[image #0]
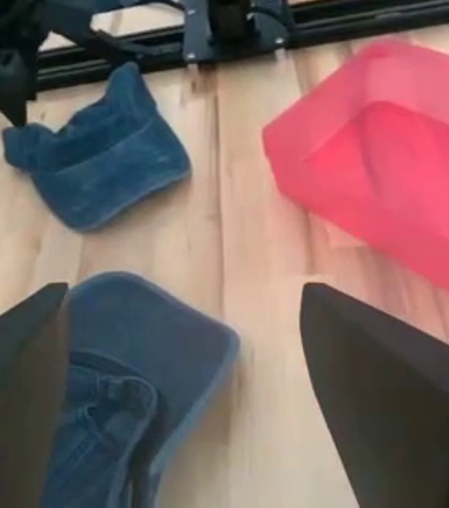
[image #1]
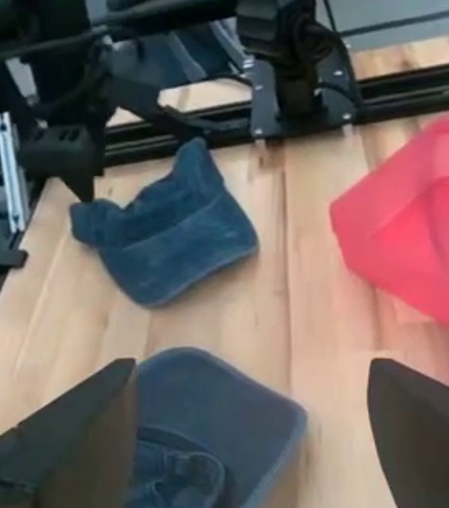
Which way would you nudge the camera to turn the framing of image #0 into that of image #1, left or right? Left
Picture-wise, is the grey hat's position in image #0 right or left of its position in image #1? Left
